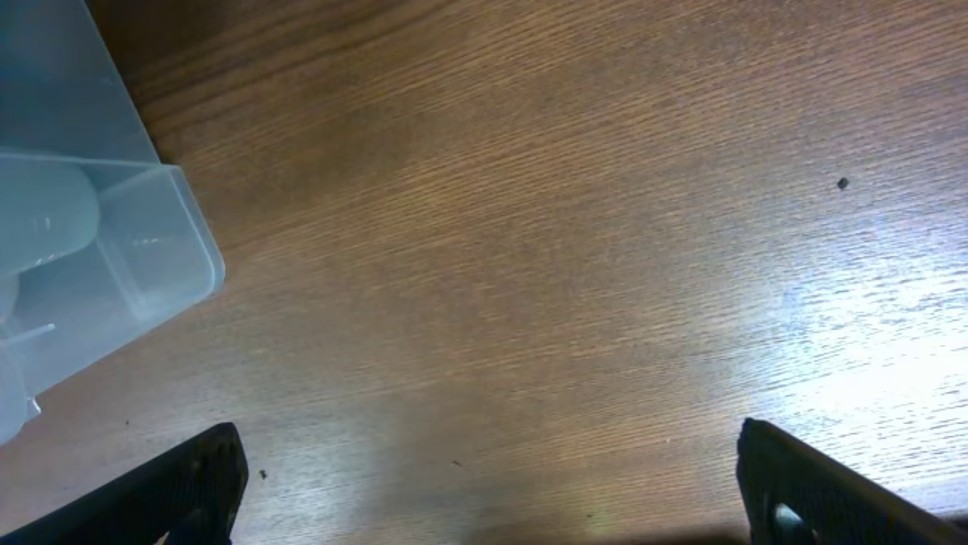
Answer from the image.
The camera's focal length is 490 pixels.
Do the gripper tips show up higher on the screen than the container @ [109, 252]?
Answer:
no
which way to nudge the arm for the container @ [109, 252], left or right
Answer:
left
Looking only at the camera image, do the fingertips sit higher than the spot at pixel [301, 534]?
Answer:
yes
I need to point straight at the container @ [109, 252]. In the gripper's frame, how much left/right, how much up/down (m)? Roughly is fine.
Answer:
0.23 to the left; 0.04 down
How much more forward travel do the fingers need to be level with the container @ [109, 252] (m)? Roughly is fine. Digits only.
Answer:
0.20
